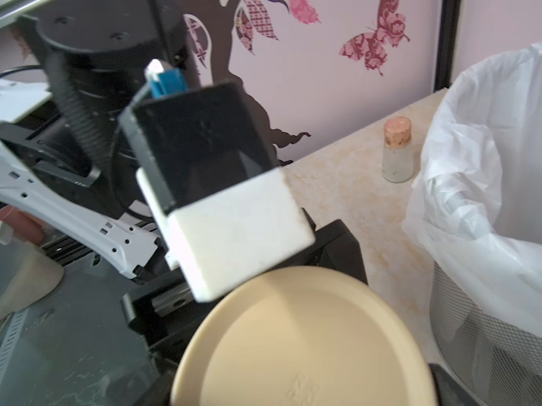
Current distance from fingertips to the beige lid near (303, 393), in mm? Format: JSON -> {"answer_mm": 23}
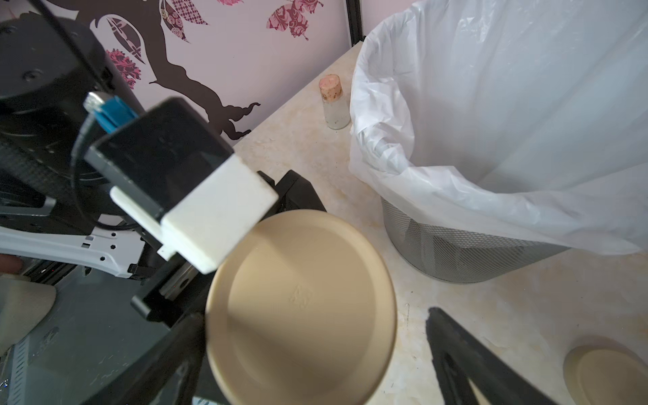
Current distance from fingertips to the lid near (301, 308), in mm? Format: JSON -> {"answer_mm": 11}
